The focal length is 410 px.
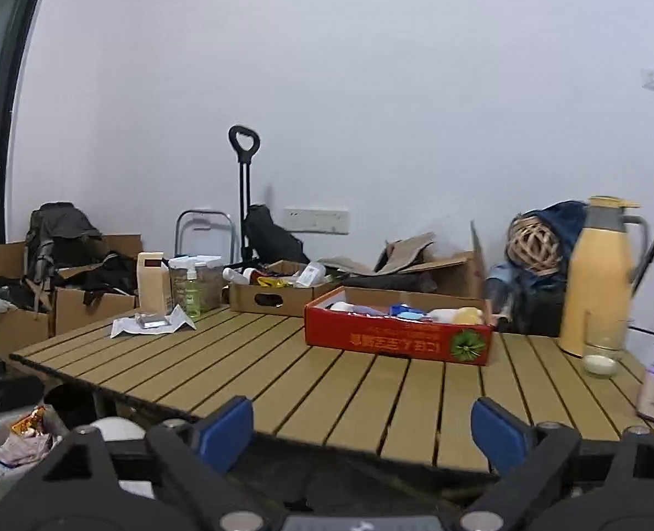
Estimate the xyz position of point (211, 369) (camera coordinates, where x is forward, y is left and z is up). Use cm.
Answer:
(61.2, 18.3, -16.0)

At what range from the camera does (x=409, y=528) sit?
0.051 m

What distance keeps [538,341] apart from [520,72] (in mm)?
1035

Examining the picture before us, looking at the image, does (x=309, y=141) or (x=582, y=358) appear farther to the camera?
(x=309, y=141)

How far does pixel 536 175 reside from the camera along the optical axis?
1.287 m

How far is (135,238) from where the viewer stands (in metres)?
1.774

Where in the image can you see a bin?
[0,434]

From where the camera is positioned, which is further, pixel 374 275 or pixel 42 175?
pixel 42 175

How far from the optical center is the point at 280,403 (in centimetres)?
50.1

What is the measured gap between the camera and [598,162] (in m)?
1.208

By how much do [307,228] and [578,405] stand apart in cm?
121.9

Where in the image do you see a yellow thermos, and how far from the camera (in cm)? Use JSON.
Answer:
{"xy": [597, 276], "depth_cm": 63.3}

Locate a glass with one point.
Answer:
(602, 350)

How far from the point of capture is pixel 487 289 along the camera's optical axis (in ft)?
3.298

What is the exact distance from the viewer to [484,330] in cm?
62.5

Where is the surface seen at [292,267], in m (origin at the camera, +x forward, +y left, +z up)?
(1.246, 0.104, -0.007)

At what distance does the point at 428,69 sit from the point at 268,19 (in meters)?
0.715

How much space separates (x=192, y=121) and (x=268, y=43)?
466 mm

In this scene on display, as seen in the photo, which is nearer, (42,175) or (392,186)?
(392,186)

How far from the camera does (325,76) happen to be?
147.2 centimetres
